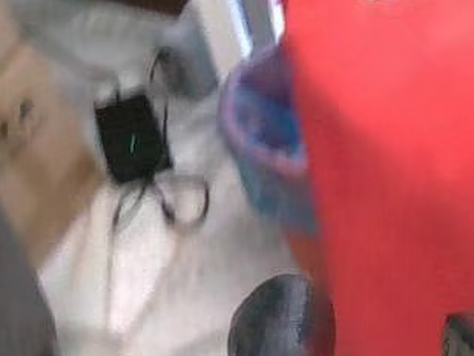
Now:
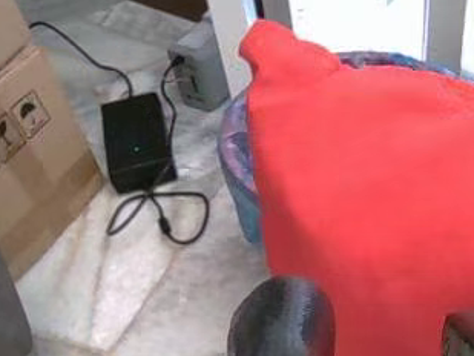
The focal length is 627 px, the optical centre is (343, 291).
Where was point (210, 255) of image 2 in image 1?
[215, 235]
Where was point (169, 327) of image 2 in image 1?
[184, 306]
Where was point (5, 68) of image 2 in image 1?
[1, 69]
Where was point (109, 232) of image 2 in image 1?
[115, 223]
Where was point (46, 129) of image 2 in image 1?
[45, 127]
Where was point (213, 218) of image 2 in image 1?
[214, 201]
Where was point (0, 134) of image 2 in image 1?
[3, 134]
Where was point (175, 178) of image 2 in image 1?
[173, 166]
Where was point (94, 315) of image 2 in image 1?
[109, 302]
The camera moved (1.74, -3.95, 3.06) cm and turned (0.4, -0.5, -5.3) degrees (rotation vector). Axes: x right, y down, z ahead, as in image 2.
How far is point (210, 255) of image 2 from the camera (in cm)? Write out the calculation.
Same point in image 1: (215, 235)
Lens distortion: small
With the camera's turn undone = (215, 235) rotated by (-0.4, 0.5, 5.3) degrees = (226, 228)
Shift in y = 228 - 255 = -27 px
Pixels from centre = 228 - 291 = -63 px
Depth = (focal length × move down - pixels from centre × move ahead) / shift = (627 × (-3.95) - (-63) × 3.06) / (-27) = (-2476.65 - (-192.78)) / (-27) = -2283.87 / (-27) = 84.6 cm
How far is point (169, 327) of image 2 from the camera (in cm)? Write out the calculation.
Same point in image 1: (184, 306)
Lens distortion: small
With the camera's turn undone = (184, 306) rotated by (-0.4, 0.5, 5.3) degrees = (189, 296)
Shift in y = 296 - 327 = -31 px
Pixels from centre = 296 - 291 = 5 px
Depth = (focal length × move down - pixels from centre × move ahead) / shift = (627 × (-3.95) - 5 × 3.06) / (-31) = (-2476.65 - 15.3) / (-31) = -2491.95 / (-31) = 80.4 cm
